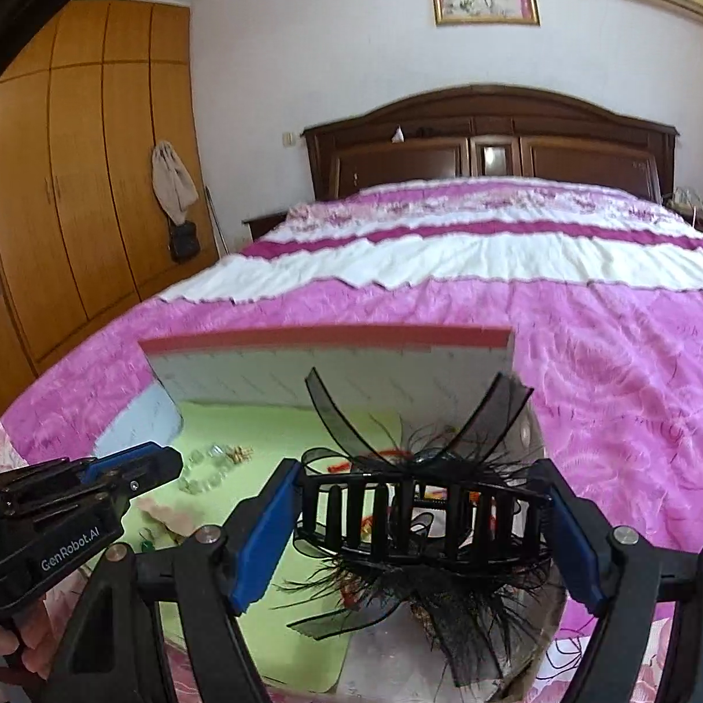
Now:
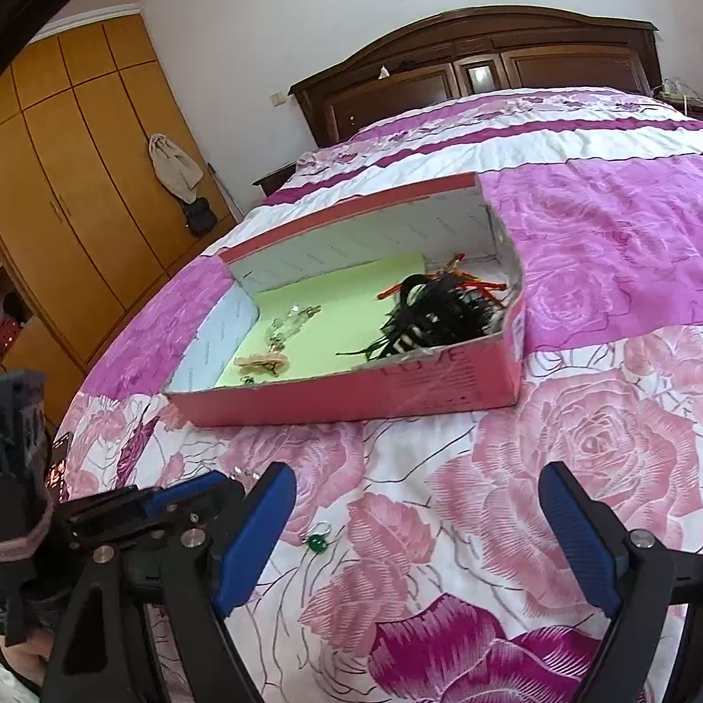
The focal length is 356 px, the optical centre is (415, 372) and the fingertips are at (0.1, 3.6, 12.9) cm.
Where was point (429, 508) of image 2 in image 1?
out of view
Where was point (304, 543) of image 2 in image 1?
out of view
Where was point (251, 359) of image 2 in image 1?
[154, 510]
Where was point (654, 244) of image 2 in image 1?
out of view
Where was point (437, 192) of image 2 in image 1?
[443, 345]
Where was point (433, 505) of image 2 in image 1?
out of view
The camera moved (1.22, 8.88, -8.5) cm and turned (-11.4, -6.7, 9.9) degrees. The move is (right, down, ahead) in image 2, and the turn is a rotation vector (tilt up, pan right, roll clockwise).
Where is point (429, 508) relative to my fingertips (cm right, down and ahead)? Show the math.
In image 1: out of view, so can't triangulate
Estimated depth ≈ 16.1 cm
Right of the camera ≈ 0.6 cm
Down from the camera ≈ 6.5 cm
From the fingertips = (right, down, depth) − fingertips = (0.6, 6.5, 16.1) − (0.1, 3.6, 12.9) = (0.5, 2.9, 3.2) cm
If I closed now, would that point be between the fingertips? no
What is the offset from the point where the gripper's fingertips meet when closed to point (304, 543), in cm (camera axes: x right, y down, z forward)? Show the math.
In image 1: out of view, so can't triangulate
Estimated depth ≈ 16.8 cm
Right of the camera ≈ -5.9 cm
Down from the camera ≈ 9.2 cm
From the fingertips = (right, down, depth) − fingertips = (-5.9, 9.2, 16.8) − (0.1, 3.6, 12.9) = (-6.0, 5.6, 3.9) cm
If I closed now, would that point be between the fingertips? no
